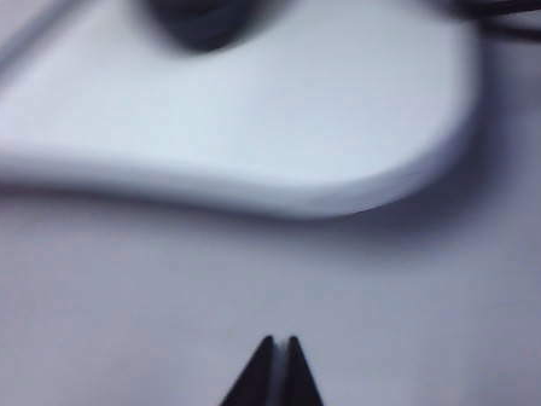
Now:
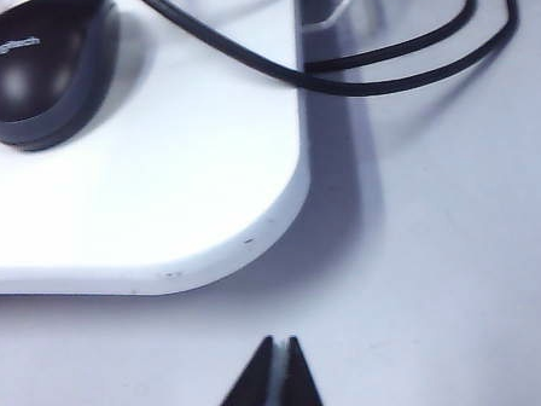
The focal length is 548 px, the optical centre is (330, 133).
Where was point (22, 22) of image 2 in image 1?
out of view
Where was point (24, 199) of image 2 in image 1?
[185, 97]
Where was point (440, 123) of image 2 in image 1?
out of view
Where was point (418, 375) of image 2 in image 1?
out of view
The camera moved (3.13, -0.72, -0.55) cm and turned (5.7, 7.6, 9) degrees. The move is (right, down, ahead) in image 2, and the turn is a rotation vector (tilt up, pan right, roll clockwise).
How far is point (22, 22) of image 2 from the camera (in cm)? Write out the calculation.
Match in image 1: out of view, so can't triangulate
Depth by eye ≈ 23.7 cm
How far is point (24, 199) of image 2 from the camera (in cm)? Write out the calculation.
Match in image 1: (185, 97)
Lens distortion: small
Without the rotation = (185, 97) rotated by (-5.7, -7.6, -9) degrees = (104, 181)
Disparity in x = 104 - 24 = 80 px
Pixels from centre = 104 - 330 = -226 px
Depth = (focal length · move right - pixels from centre · move ahead) / disparity = (548 · 3.13 - (-226) · (-0.55)) / 80 = (1715.24 - 124.3) / 80 = 1590.94 / 80 = 19.9 cm
